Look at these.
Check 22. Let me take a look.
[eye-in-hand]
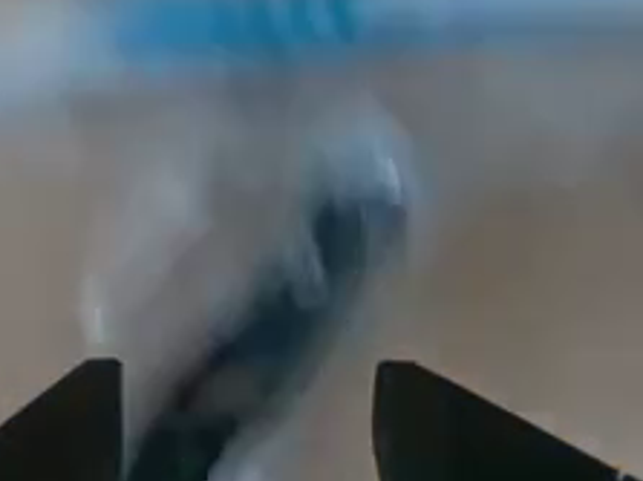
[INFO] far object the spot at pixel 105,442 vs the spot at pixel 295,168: the spot at pixel 295,168
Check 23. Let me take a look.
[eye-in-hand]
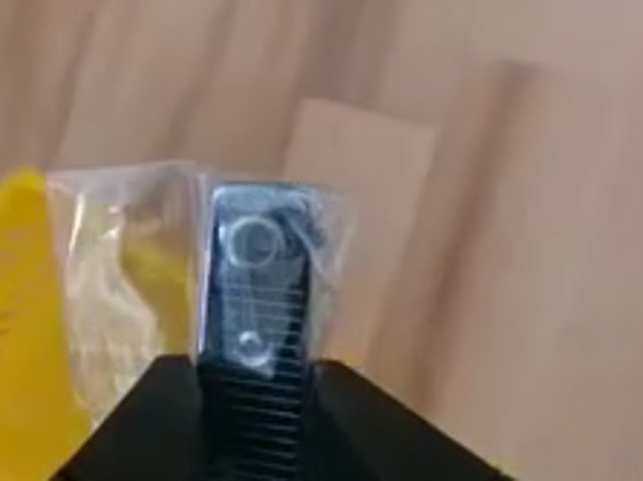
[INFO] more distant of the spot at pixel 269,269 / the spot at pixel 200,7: the spot at pixel 200,7
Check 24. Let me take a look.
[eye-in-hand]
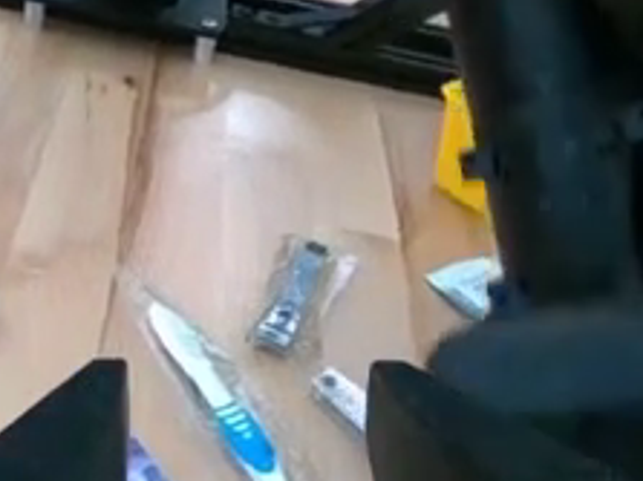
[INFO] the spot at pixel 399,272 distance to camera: 46 centimetres
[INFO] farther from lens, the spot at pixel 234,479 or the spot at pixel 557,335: the spot at pixel 234,479
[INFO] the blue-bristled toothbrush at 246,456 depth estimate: 34 centimetres
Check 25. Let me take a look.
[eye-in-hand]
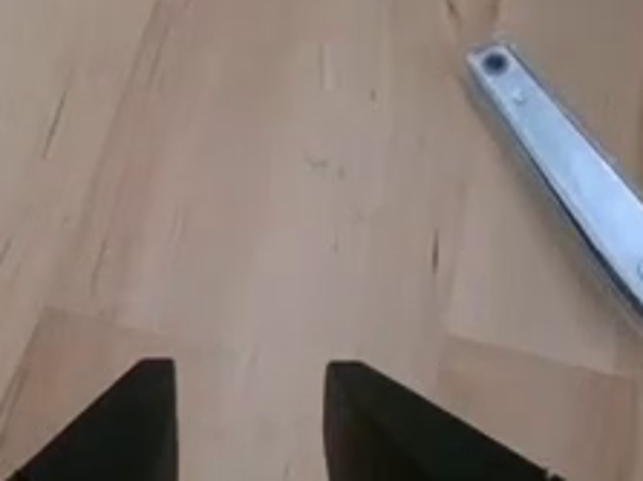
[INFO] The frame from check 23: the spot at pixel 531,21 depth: 29 centimetres
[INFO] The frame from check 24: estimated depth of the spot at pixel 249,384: 37 centimetres
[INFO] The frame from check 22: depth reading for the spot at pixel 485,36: 12 centimetres
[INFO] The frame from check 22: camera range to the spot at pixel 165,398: 12 centimetres
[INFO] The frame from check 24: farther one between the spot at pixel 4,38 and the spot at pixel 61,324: the spot at pixel 4,38
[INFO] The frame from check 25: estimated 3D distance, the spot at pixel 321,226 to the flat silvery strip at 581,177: 6 centimetres
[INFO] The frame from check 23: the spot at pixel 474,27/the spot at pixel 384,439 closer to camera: the spot at pixel 384,439
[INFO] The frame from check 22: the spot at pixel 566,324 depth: 12 centimetres
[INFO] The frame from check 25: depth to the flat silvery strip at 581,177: 24 centimetres
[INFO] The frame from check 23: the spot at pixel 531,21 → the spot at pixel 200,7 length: 10 centimetres
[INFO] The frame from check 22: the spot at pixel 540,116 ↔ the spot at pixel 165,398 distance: 6 centimetres
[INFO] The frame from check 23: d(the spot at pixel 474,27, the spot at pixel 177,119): 9 centimetres
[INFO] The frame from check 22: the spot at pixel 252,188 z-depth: 12 centimetres
